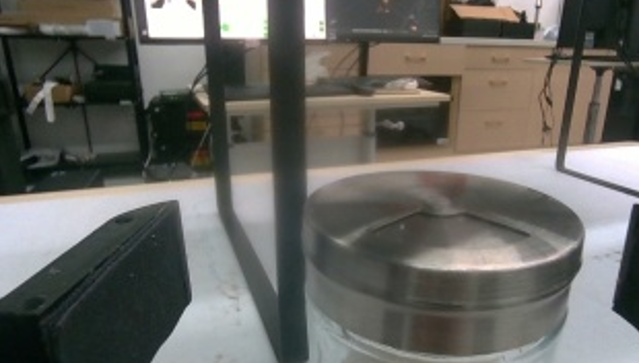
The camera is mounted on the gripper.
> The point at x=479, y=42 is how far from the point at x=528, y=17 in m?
Around 0.84 meters.
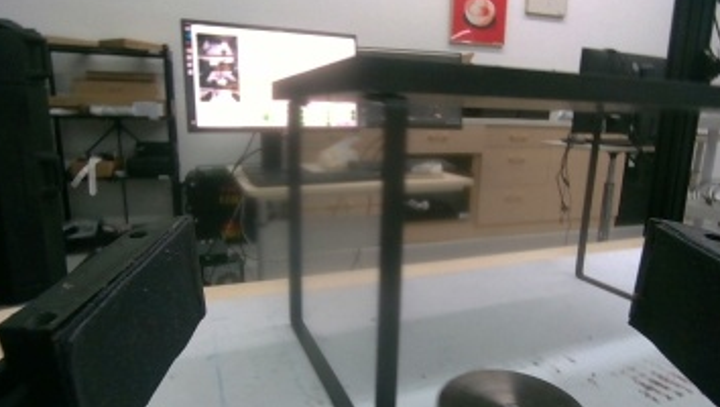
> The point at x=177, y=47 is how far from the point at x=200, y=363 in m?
Around 2.87 meters.
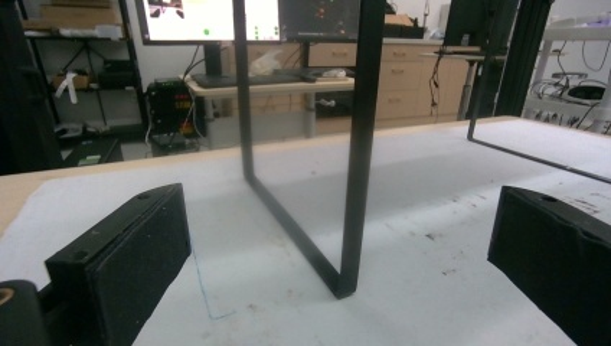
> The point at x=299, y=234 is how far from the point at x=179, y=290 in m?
Around 0.09 meters.
